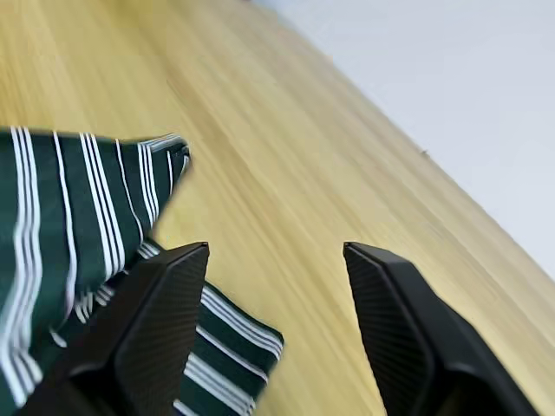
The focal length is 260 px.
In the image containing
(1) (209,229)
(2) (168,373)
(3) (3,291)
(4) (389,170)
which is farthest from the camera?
(4) (389,170)

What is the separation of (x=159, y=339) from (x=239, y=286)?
14.2 cm

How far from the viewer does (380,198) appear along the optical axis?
425 mm

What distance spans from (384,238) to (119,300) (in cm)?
34.6

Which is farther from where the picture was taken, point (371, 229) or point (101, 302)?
point (371, 229)

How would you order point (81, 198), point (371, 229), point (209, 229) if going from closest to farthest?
point (81, 198) < point (209, 229) < point (371, 229)

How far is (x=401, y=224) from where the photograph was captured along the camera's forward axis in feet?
1.315

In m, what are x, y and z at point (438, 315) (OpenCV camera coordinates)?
(0.035, 0.020, 0.058)

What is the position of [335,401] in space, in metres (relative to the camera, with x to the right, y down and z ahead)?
(0.039, 0.122, 0.182)

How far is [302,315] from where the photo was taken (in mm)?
214

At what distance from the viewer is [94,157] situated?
208mm

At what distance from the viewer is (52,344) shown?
0.139 meters

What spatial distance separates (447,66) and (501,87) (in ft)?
0.384

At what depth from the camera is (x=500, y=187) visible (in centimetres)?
54.5

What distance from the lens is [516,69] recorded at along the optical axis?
0.488m

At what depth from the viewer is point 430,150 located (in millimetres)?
624

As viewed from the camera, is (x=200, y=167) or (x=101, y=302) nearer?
(x=101, y=302)

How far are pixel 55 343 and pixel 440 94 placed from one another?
74.8 cm

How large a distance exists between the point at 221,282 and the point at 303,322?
73 mm

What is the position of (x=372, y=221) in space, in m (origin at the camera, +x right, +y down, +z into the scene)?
(0.133, -0.004, 0.372)

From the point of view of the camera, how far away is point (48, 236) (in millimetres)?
161

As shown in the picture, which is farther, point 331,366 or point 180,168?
point 180,168
